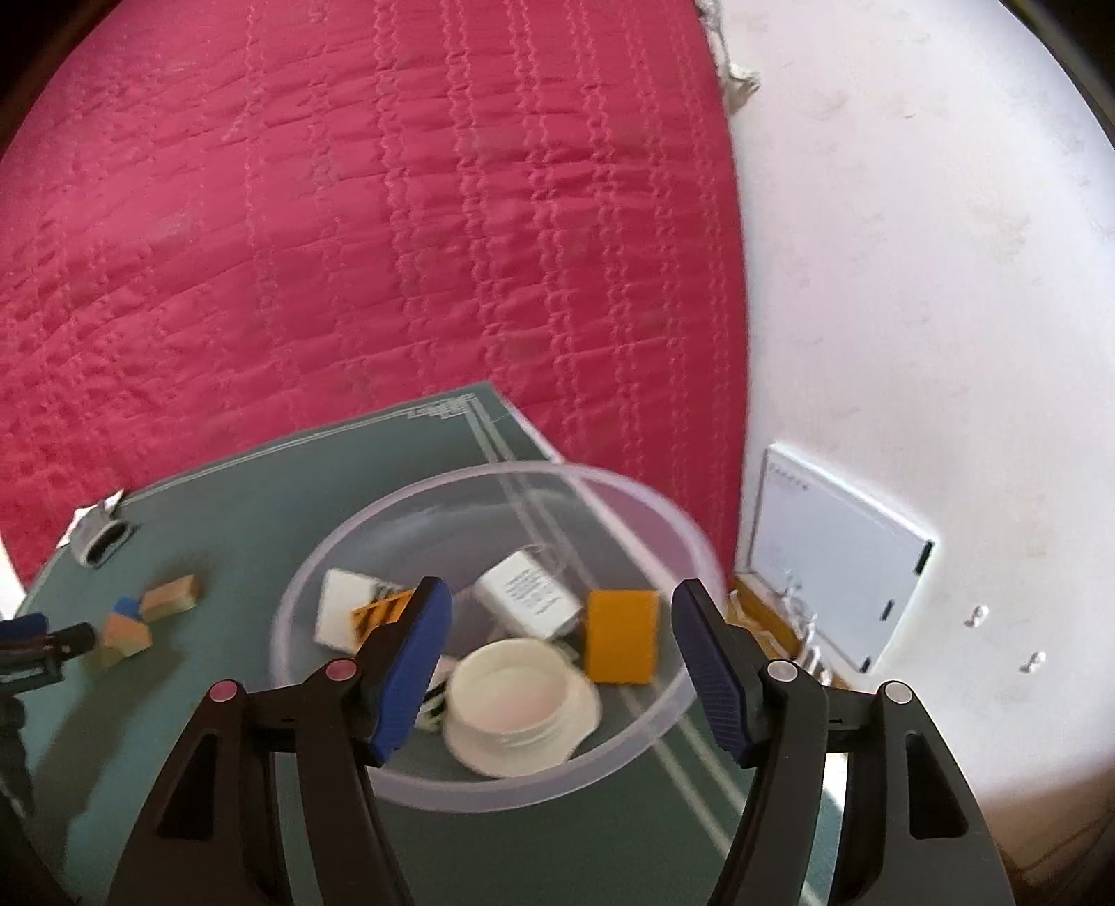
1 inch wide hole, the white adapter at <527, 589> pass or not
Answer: no
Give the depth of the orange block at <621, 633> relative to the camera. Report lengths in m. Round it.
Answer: 0.18 meters
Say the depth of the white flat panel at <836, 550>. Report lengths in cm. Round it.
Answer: 67 centimeters
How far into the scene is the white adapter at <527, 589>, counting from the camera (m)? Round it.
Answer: 0.20 meters
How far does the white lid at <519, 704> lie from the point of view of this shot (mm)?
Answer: 150 millimeters
